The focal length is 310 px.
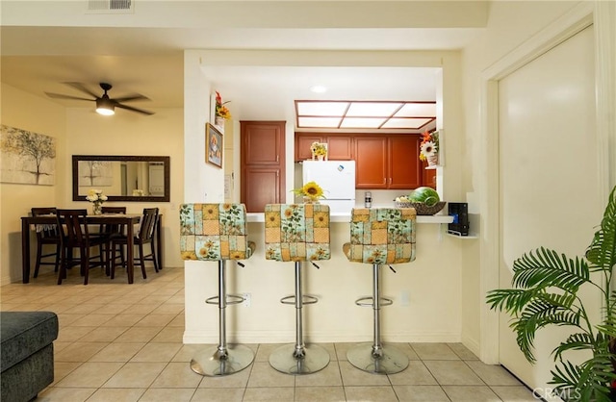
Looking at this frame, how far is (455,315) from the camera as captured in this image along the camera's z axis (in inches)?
91.6

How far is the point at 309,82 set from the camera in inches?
104

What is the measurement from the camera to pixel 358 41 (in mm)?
2174

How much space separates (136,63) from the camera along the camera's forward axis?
10.3 feet

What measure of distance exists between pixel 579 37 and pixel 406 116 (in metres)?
2.52

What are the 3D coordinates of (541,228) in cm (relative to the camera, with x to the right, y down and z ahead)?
(125, 15, 164)

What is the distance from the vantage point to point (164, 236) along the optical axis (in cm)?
477

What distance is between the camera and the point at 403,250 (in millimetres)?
1862

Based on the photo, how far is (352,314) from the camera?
2332mm

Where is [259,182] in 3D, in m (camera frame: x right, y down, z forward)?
(-0.66, -0.25, 4.14)

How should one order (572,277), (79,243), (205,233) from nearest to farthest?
(572,277)
(205,233)
(79,243)

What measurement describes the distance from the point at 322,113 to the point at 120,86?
251 centimetres

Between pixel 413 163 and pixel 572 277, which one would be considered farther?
pixel 413 163

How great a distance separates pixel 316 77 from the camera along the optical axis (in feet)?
8.27

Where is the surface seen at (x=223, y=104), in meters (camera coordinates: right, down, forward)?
(-0.82, -0.94, 2.99)

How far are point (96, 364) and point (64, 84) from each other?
10.9 ft

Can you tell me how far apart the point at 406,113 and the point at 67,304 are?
14.0ft

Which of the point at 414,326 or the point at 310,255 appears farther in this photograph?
the point at 414,326

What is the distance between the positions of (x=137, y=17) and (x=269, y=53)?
881mm

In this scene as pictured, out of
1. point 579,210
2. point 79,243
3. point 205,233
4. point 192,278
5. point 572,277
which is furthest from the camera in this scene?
point 79,243

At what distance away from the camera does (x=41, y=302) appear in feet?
10.4

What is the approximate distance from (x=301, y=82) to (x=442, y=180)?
4.67 ft

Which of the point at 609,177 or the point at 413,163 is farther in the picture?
the point at 413,163
